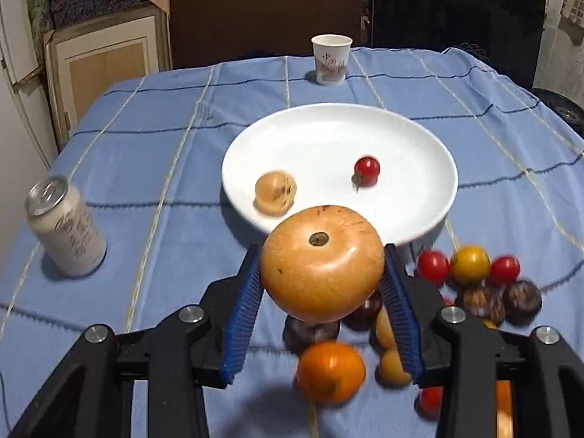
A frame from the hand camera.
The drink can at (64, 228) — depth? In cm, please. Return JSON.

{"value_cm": 22.0}

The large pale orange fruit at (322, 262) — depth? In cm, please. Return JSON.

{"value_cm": 9.9}

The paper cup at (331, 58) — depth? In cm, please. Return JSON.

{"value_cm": 54.7}

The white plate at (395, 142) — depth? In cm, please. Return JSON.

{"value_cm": 41.8}

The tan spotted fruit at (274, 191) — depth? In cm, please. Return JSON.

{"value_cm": 30.4}

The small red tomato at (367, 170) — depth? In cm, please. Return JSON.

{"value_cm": 34.9}

